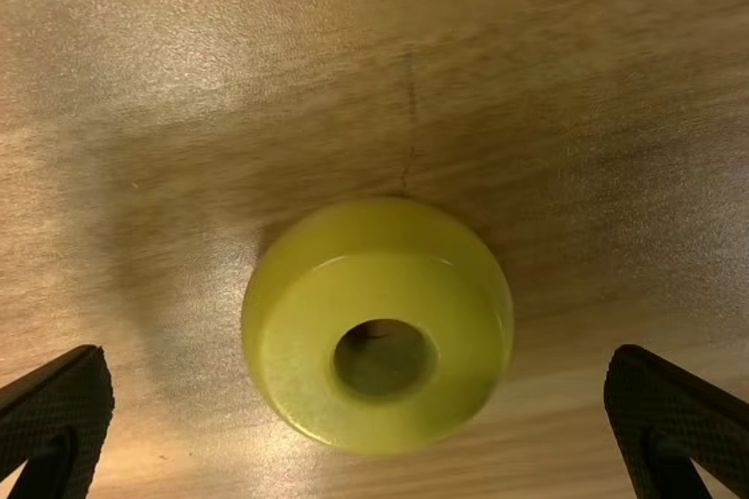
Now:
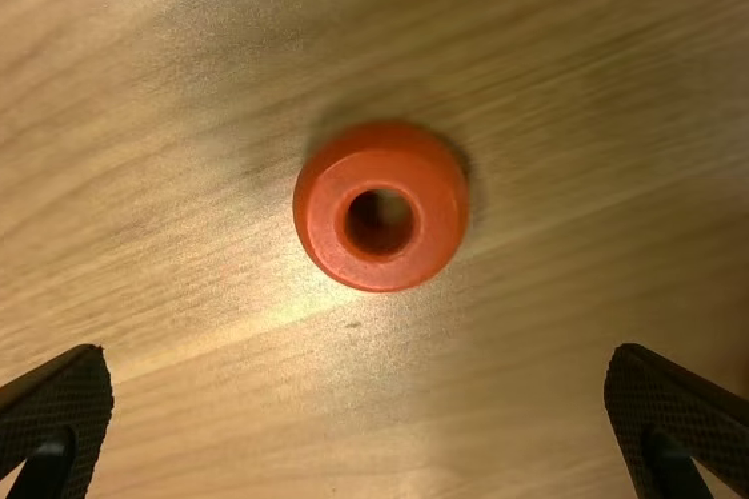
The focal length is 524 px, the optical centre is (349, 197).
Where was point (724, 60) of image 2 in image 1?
out of view
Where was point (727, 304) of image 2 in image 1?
out of view
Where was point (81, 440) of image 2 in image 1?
on the gripper
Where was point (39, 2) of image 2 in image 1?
out of view
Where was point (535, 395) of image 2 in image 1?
out of view
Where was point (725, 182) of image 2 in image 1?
out of view
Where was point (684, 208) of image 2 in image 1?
out of view
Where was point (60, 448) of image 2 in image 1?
on the gripper
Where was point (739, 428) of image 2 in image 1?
on the gripper
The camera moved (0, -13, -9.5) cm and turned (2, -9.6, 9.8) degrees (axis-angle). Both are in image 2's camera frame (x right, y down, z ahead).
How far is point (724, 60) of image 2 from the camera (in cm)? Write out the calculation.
Match in image 1: out of view, so can't triangulate
Depth by eye ~ 12.5 cm
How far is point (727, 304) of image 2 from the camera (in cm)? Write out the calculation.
Match in image 1: out of view, so can't triangulate
Depth by eye ~ 14.8 cm
